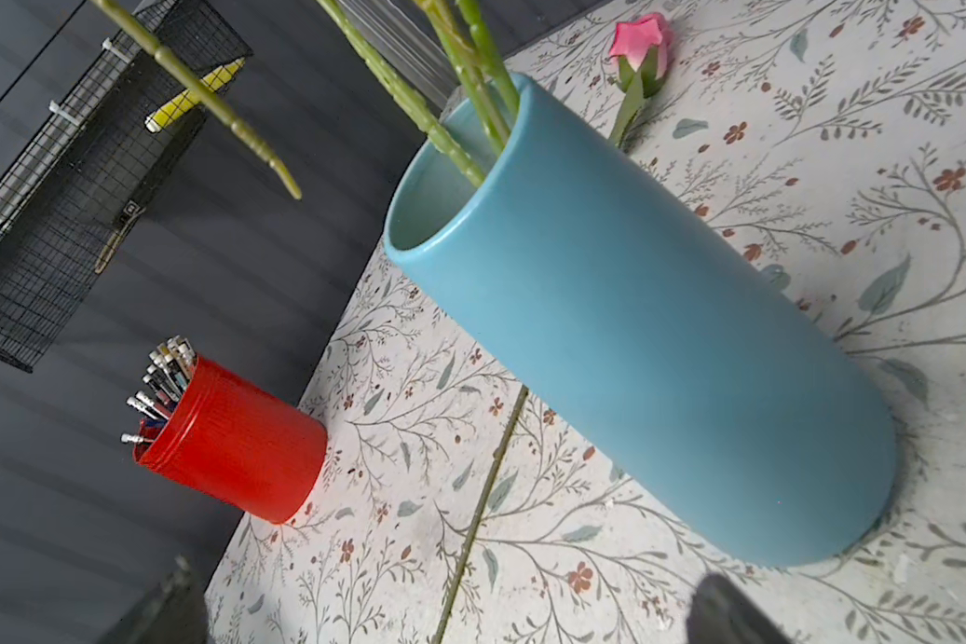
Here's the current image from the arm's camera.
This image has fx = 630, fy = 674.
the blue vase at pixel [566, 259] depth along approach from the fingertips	98mm.
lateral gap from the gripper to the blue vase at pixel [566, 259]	37mm to the right.
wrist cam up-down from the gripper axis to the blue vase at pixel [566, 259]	4mm up.
